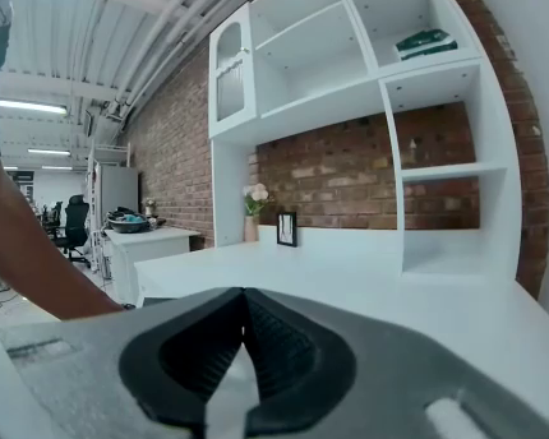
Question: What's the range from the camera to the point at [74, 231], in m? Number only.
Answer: 2.139

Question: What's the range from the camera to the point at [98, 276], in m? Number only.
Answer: 2.031

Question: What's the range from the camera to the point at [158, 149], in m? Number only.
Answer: 1.960

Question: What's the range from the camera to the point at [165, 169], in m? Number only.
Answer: 1.870

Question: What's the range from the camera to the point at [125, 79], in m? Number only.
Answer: 1.555

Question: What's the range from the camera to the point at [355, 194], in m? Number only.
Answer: 0.812

